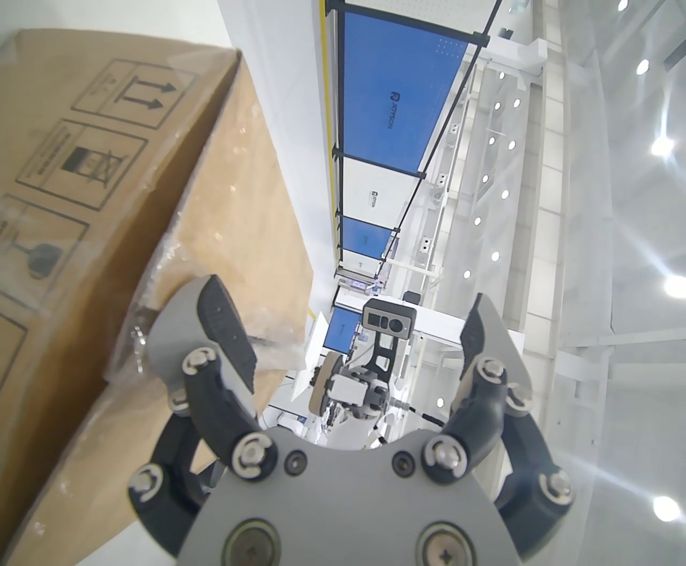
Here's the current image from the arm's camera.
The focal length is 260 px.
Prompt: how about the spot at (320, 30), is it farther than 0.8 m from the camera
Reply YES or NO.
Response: YES

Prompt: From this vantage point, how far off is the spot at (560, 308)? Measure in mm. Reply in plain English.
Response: The range from the camera to the spot at (560, 308) is 5678 mm.

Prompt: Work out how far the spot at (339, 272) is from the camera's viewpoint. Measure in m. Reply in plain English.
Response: The range from the camera to the spot at (339, 272) is 6.604 m.

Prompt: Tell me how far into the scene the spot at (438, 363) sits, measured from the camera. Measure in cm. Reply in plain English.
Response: Measured from the camera, the spot at (438, 363) is 695.6 cm away.

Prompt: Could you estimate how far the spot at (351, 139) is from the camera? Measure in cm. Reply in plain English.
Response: In camera coordinates, the spot at (351, 139) has a depth of 287.5 cm.

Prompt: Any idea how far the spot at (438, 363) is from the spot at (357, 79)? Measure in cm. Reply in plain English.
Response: The spot at (357, 79) lies at a distance from the spot at (438, 363) of about 664.1 cm.

